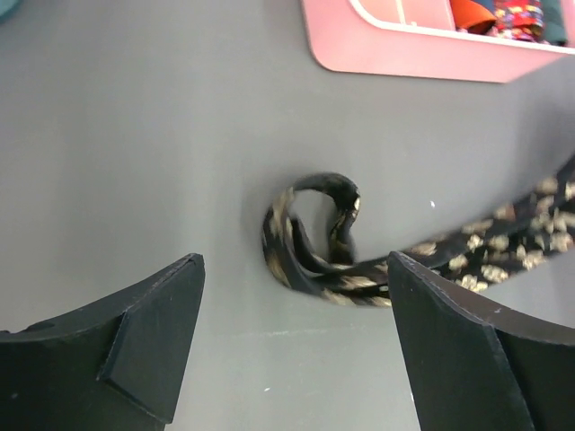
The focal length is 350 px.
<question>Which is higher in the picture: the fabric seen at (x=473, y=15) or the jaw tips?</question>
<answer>In the picture, the fabric seen at (x=473, y=15) appears higher than the jaw tips.</answer>
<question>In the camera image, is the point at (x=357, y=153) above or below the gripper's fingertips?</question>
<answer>The point at (x=357, y=153) appears above the gripper's fingertips in the camera image.</answer>
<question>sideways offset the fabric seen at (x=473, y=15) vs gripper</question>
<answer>That's 6.4 in to the right.</answer>
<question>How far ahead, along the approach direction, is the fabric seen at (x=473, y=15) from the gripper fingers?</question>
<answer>Roughly 10.3 in ahead of the tips.</answer>
